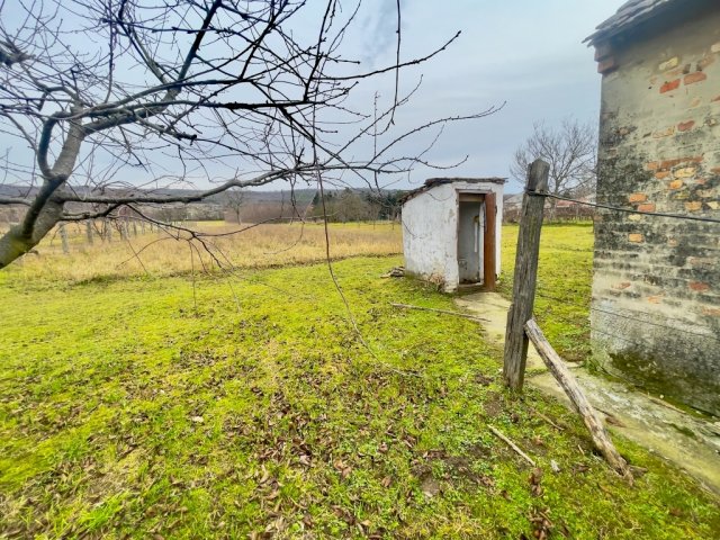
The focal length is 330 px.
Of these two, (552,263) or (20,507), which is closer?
(20,507)

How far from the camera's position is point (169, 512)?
2.19 metres

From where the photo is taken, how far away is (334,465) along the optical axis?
8.43ft

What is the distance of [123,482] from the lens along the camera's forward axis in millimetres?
2439

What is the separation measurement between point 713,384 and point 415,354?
283 centimetres

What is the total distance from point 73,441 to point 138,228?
40692 mm

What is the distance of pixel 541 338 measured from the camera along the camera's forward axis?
2926 mm

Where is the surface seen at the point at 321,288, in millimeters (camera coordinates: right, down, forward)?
(-1051, 503, 8812)

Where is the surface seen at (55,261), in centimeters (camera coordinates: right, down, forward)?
(-1152, -32, 1232)

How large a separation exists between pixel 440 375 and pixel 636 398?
186 cm

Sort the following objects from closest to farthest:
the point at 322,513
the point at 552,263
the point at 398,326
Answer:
1. the point at 322,513
2. the point at 398,326
3. the point at 552,263

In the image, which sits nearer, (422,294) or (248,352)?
(248,352)

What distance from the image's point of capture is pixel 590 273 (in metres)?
9.10

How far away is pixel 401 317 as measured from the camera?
20.0 feet

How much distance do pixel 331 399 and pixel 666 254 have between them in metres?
3.53

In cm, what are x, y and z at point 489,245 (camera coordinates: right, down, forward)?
(288, -54, 721)

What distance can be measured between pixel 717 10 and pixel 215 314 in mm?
7642

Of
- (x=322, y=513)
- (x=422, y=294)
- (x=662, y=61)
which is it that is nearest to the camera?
(x=322, y=513)

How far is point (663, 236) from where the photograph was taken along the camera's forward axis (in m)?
3.03

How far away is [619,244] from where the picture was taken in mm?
3363

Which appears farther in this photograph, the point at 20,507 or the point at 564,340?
the point at 564,340

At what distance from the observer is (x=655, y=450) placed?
2484 mm

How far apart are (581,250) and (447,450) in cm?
1421
